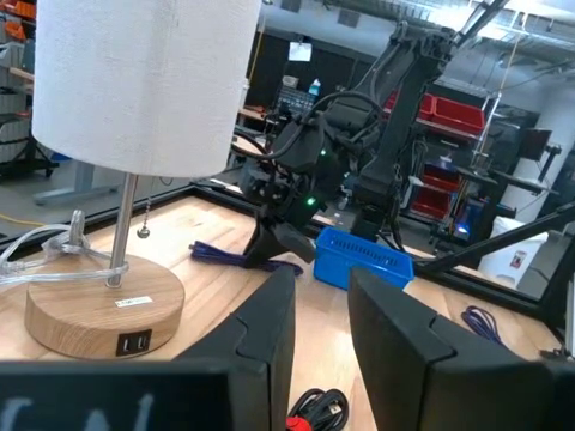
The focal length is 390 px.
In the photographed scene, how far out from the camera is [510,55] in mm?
4266

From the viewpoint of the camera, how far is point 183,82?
26.4 centimetres

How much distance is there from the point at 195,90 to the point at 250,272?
337mm

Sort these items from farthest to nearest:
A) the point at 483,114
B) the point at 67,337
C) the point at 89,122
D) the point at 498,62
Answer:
the point at 498,62
the point at 483,114
the point at 67,337
the point at 89,122

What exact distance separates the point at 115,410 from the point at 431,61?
2.291ft

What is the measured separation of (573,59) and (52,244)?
17.382 ft

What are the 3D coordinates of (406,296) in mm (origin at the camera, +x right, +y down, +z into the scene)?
(26, 17, 84)

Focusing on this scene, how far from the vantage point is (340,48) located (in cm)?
488.7

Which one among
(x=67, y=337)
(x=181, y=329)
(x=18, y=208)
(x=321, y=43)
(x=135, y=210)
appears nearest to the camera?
(x=67, y=337)

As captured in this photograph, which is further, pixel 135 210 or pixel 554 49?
pixel 554 49

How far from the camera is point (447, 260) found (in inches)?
28.68

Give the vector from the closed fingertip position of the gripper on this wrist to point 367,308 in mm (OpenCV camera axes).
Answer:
(7, 0, -24)

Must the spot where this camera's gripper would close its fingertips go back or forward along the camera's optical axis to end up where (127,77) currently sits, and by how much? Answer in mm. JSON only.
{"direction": "forward", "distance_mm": 144}

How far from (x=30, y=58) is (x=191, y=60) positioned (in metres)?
2.730

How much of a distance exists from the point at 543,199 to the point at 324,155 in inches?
162.57

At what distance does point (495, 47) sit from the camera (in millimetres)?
4290

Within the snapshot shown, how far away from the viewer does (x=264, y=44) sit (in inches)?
197.70

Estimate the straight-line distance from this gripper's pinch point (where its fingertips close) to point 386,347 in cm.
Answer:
3.6

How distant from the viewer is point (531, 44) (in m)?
4.204

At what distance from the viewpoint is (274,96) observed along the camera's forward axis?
506.4 cm

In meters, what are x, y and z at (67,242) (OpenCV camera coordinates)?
(-0.220, 0.027, 0.387)

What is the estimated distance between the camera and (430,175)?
13.451 ft

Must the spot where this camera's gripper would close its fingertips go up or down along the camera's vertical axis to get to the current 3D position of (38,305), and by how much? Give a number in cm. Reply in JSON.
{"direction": "down", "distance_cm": 5.5}

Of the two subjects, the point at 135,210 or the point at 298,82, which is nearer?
the point at 135,210

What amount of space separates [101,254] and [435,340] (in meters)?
0.407

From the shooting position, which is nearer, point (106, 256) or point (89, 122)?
point (89, 122)

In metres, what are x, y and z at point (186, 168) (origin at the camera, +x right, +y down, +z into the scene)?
(-0.076, -0.035, 0.290)
